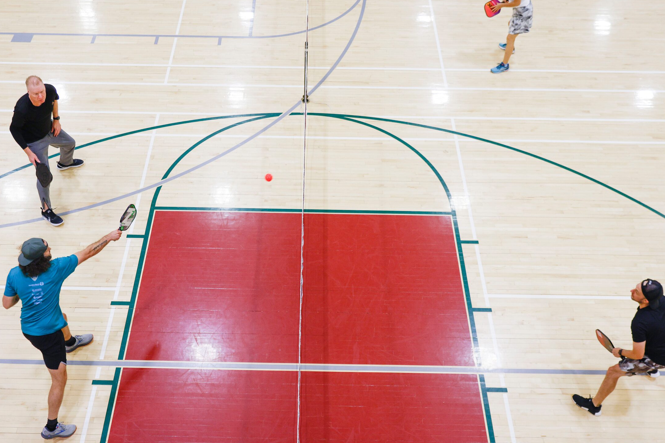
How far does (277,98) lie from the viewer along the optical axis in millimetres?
8154

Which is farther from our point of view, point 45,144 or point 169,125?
point 169,125

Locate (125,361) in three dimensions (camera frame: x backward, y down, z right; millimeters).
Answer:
(-5450, 1448, -2145)

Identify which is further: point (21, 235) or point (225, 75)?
point (225, 75)

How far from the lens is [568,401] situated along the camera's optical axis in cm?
550

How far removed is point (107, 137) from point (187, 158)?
124cm

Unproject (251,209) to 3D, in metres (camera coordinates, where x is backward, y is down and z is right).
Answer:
(-6.78, -0.15, -1.03)

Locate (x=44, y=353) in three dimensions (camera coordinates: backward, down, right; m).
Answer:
(-4.61, 1.16, -2.53)

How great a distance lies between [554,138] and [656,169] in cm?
137

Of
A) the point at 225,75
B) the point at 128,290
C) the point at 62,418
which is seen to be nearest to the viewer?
the point at 62,418

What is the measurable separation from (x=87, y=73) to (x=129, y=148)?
193 cm

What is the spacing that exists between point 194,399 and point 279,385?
854 mm

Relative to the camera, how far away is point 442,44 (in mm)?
9200

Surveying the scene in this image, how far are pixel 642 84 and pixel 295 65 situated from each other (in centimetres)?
544

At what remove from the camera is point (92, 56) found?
8.61m

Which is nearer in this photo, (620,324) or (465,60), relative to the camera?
(620,324)

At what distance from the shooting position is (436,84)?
8.50 m

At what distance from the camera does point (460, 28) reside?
9.48m

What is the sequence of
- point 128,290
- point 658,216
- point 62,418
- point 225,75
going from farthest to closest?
point 225,75 > point 658,216 > point 128,290 > point 62,418

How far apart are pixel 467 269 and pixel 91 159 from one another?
514 cm

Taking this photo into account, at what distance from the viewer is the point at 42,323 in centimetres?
445

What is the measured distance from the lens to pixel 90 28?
909 cm

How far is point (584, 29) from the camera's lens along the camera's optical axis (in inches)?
378
